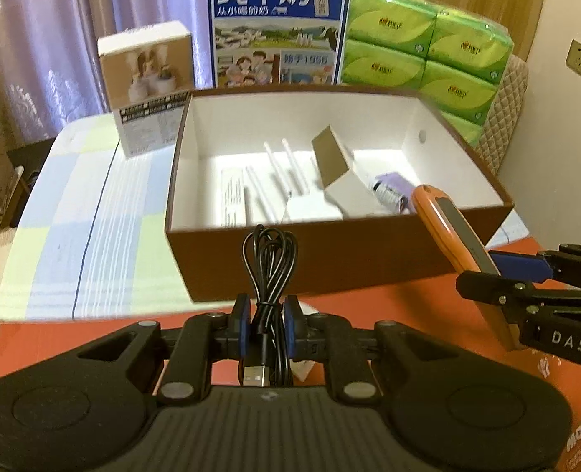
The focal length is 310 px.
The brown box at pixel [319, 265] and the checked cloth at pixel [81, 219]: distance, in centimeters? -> Looks like 32.7cm.
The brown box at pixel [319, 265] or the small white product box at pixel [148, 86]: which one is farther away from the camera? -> The small white product box sits farther back.
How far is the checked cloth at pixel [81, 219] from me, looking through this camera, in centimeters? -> Depth: 36.0cm.
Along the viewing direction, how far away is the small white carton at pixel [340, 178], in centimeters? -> It's about 31.8cm away.
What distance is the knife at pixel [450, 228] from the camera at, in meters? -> The camera is 0.192m from the knife at pixel [450, 228].
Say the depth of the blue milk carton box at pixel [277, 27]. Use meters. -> 0.426m from the camera.
